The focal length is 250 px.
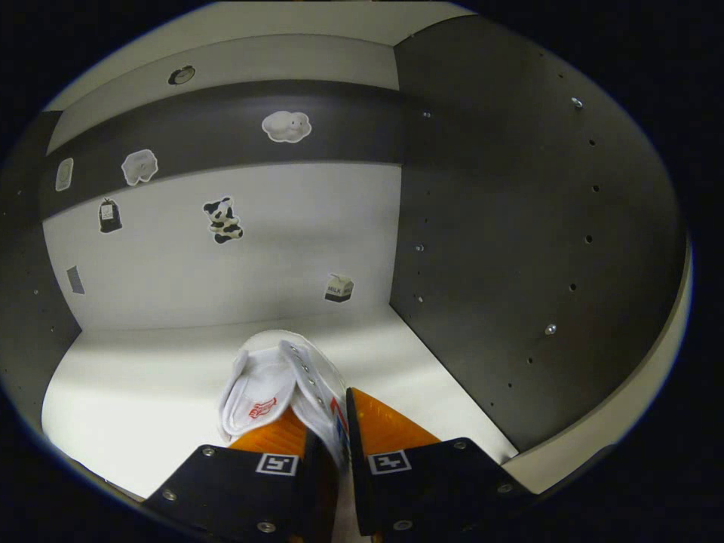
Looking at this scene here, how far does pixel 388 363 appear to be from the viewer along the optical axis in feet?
0.797

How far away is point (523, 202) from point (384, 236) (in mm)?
189

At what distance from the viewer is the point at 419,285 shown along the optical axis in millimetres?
275

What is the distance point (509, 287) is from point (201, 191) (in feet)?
0.960

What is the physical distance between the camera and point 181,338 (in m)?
0.233

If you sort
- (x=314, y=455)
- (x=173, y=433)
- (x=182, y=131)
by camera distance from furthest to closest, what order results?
(x=182, y=131), (x=173, y=433), (x=314, y=455)

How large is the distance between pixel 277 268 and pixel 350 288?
4.00 inches

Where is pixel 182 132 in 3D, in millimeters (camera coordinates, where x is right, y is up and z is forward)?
(-170, 162, 150)

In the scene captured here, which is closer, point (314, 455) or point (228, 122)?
point (314, 455)

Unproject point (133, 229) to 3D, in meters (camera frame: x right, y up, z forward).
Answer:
(-0.242, 0.055, 0.168)

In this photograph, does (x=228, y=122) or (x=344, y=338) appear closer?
(x=228, y=122)

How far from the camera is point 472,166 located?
0.550 ft

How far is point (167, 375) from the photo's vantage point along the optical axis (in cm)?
17.3

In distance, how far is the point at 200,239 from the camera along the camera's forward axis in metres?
0.214

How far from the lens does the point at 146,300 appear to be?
207mm

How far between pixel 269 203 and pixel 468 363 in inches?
10.68

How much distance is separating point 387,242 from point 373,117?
0.587 ft

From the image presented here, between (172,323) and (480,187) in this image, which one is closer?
(480,187)

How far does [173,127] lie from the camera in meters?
0.141

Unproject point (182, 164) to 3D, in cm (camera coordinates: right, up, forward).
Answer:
(-17.3, 12.6, 16.8)

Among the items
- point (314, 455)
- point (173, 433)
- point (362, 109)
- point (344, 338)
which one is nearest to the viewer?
point (314, 455)

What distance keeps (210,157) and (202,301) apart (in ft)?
0.628

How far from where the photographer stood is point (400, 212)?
29.1 cm
